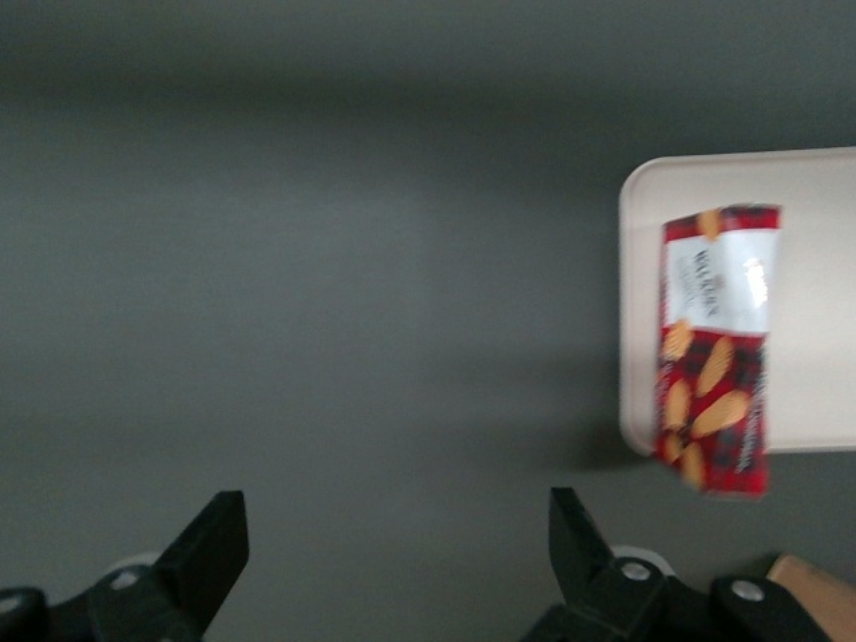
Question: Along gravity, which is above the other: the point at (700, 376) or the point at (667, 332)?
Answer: The point at (700, 376) is higher.

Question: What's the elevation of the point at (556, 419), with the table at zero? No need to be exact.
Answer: Its height is 0 centimeters.

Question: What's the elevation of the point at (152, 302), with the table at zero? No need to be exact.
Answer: It's 0 centimeters up.

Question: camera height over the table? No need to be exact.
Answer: It's 46 centimeters up.

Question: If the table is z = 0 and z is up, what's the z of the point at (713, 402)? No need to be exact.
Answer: It's 11 centimeters up.

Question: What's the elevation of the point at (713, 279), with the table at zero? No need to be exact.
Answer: Its height is 10 centimeters.

